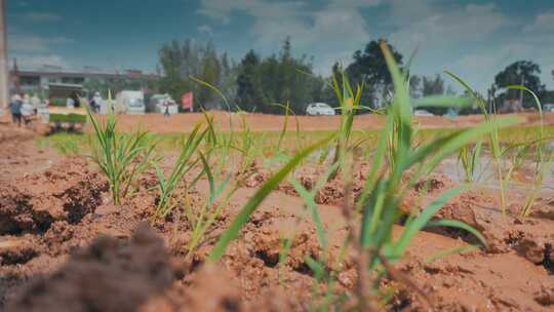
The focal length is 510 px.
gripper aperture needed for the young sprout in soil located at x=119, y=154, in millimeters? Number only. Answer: 99
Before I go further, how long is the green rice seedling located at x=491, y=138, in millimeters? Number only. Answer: 243
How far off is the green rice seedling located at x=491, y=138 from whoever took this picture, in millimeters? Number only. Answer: 795
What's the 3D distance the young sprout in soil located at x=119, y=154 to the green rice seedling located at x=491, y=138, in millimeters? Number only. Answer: 594
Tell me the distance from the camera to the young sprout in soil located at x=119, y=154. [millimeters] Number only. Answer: 819
